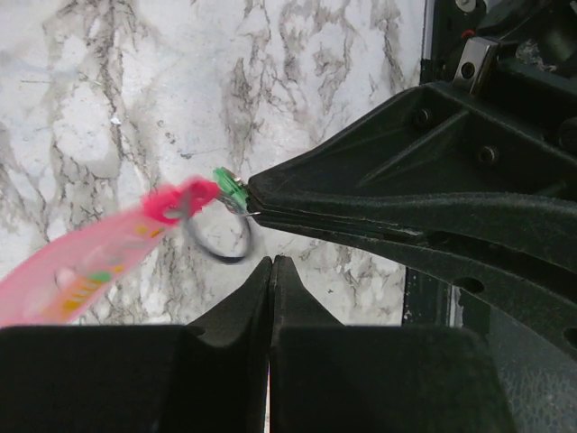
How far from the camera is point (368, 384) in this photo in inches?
1.19

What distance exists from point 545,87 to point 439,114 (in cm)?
3.3

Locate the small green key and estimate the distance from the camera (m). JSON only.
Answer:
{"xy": [225, 186], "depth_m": 0.131}

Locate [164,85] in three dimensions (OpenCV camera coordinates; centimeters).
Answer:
(-11.5, -12.3, 31.9)

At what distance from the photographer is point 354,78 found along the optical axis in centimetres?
38.1

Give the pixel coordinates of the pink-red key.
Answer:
[178,201]

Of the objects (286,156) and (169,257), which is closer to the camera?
(169,257)

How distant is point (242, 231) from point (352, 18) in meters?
0.260

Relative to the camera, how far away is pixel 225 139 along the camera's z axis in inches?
13.22

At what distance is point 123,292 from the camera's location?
306 millimetres

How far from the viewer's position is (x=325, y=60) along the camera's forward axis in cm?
37.0

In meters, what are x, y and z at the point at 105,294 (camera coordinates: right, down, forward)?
(-0.160, 0.063, 0.302)

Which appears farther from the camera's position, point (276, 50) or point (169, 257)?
point (276, 50)

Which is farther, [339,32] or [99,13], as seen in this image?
[339,32]

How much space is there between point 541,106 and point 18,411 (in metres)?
0.148

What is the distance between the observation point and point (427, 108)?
0.444 feet

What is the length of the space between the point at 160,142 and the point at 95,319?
163 mm

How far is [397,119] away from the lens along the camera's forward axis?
0.452ft

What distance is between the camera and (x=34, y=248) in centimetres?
28.5

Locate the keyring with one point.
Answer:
(219, 253)
